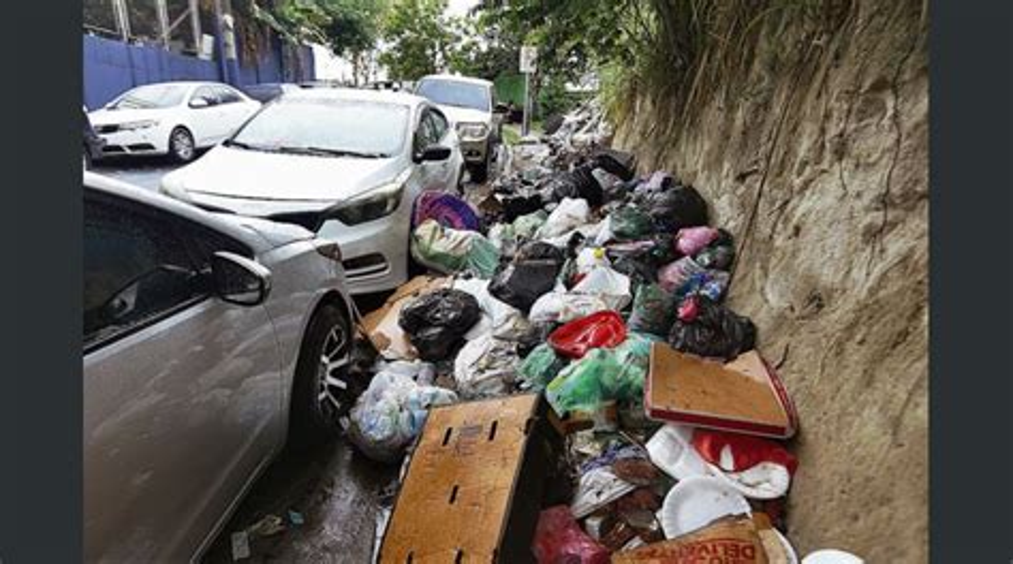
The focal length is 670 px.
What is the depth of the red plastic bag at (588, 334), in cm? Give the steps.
Edge pixels: (551, 346), (625, 321)
Physical size ~ 39.3 cm
Apparent size = sqrt((625 - 551)**2 + (346 - 321)**2) = 78 px
Distance from the camera = focal length * physical size / apparent size = 670 * 39.3 / 78 = 337.6 cm
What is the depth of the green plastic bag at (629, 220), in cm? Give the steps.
Edge pixels: (609, 226), (654, 226)
Physical size ~ 30.4 cm
Apparent size = 654 - 609 = 45 px
Distance from the camera = focal length * physical size / apparent size = 670 * 30.4 / 45 = 452.6 cm
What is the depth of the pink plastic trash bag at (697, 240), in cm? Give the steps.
Edge pixels: (675, 239), (719, 234)
Physical size ~ 26.1 cm
Apparent size = sqrt((719 - 675)**2 + (239 - 234)**2) = 44 px
Distance from the camera = focal length * physical size / apparent size = 670 * 26.1 / 44 = 397.4 cm
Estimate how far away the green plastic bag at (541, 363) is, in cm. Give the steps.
Edge pixels: (554, 350), (520, 386)
Physical size ~ 24.7 cm
Apparent size = sqrt((554 - 520)**2 + (386 - 350)**2) = 50 px
Distance from the camera = focal length * physical size / apparent size = 670 * 24.7 / 50 = 331.0 cm
